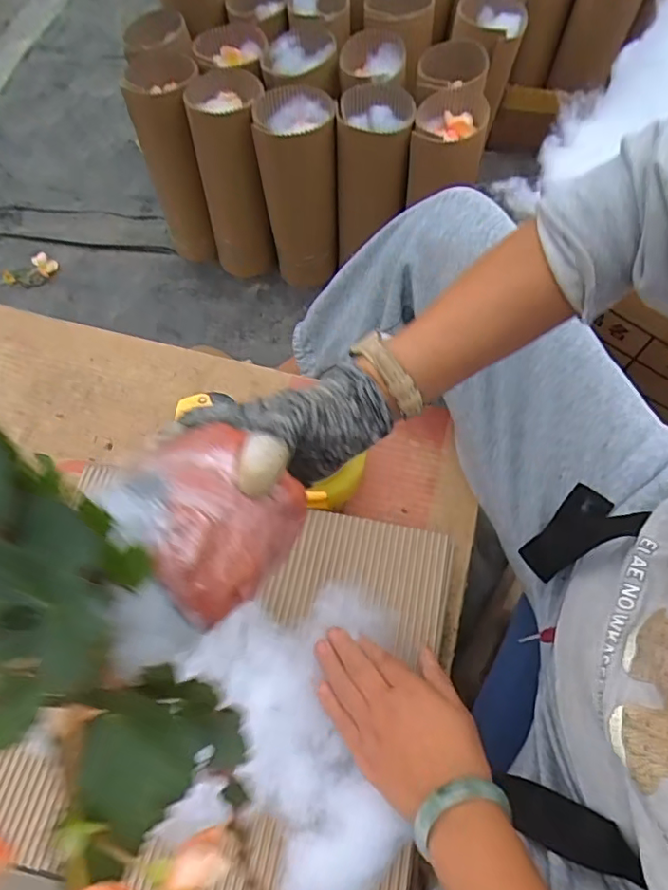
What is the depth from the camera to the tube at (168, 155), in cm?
78.8
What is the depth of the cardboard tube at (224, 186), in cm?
78.7
